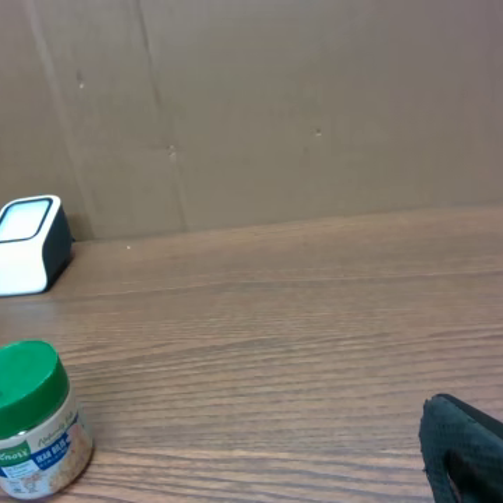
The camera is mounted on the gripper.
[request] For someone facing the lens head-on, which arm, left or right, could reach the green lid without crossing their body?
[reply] right
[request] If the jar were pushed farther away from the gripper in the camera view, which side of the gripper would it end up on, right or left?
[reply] left
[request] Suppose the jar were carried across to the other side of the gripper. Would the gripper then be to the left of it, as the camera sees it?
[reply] yes
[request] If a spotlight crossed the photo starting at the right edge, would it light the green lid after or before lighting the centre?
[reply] after
